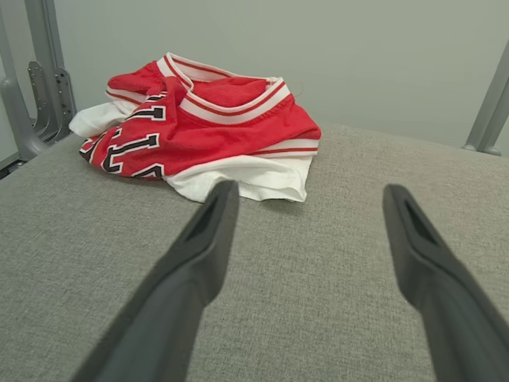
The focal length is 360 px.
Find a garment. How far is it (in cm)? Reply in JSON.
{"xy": [199, 125], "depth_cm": 31.3}
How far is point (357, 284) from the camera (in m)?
0.238
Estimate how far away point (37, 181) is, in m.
0.289
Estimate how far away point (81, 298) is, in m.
0.206
